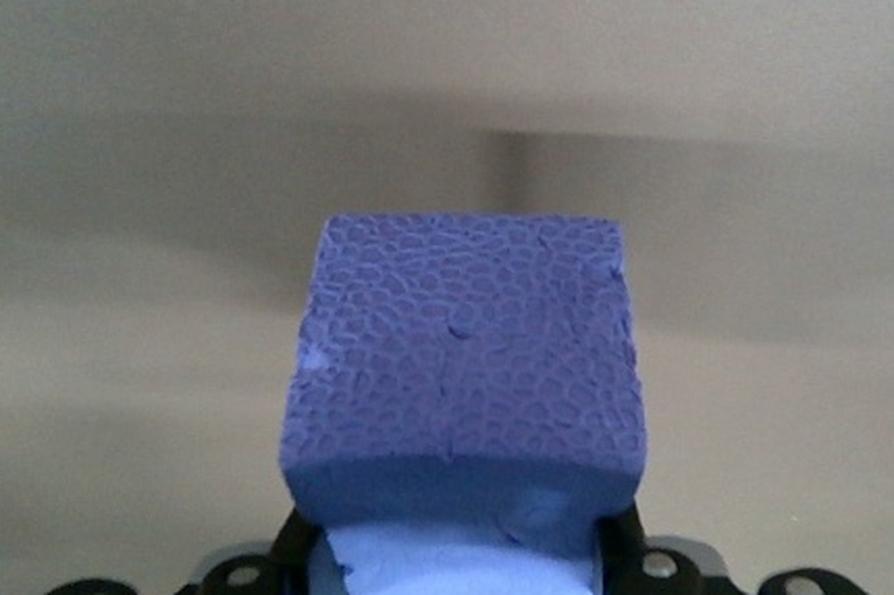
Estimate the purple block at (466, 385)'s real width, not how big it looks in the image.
5.6 centimeters.
